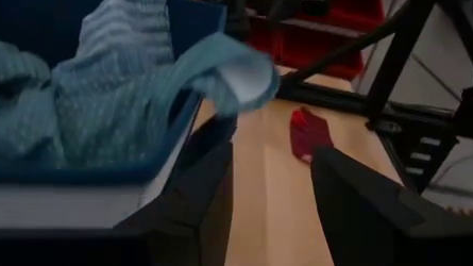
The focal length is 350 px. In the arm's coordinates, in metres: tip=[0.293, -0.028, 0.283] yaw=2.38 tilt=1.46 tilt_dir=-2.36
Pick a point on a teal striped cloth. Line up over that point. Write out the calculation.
Teal striped cloth: pixel (219, 70)
Going straight down, the gripper lands: below the picture
Offset right in the picture ≈ -0.022 m
Offset up in the picture ≈ 0.095 m
Picture right, in the arm's axes = (cos(yaw), sin(yaw)) = (cos(2.38), sin(2.38)) = (-0.724, 0.690)
Picture up, in the arm's axes = (-sin(yaw), cos(yaw)) = (-0.690, -0.724)
Move = offset right * picture right + offset up * picture up = -0.022 * (-0.724, 0.690) + 0.095 * (-0.690, -0.724) = (-0.050, -0.084) m
Goal = tip + move = (0.293, -0.028) + (-0.050, -0.084) = (0.243, -0.112) m
Distance to move = sqrt((-0.050)^2 + (-0.084)^2) = 0.098 m
Already lined up (within 0.02 m)? 0.098 >= 0.02, so no
